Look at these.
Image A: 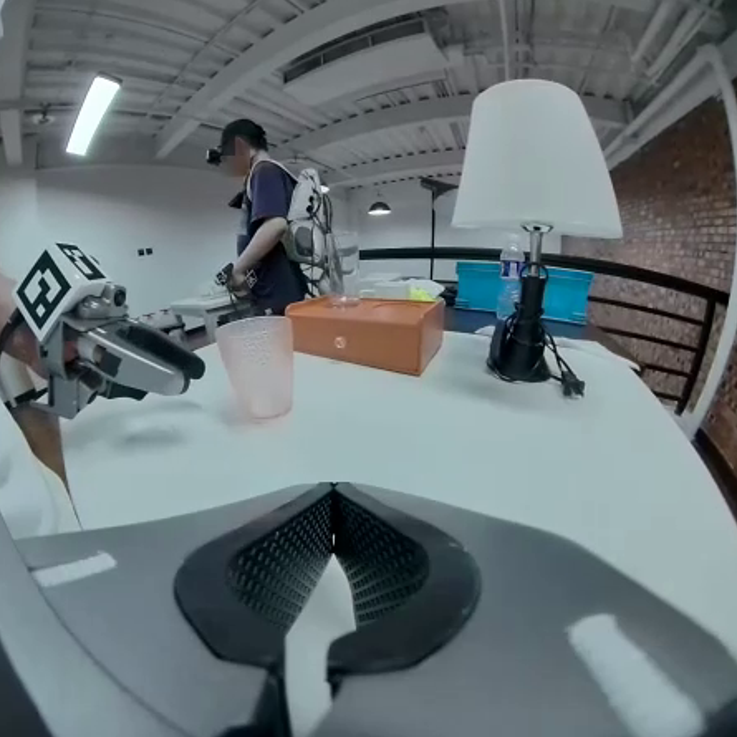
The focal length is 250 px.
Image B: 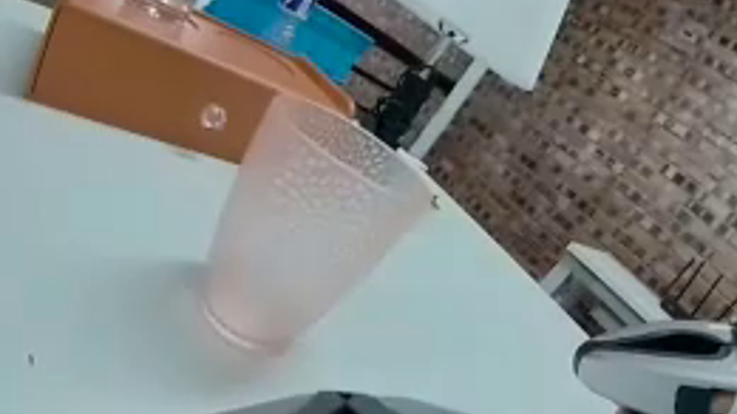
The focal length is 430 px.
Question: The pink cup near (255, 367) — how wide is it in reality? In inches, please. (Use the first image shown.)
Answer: Around 2.6 in across.

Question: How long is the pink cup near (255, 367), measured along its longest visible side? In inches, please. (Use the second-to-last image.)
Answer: That's around 4.8 in.

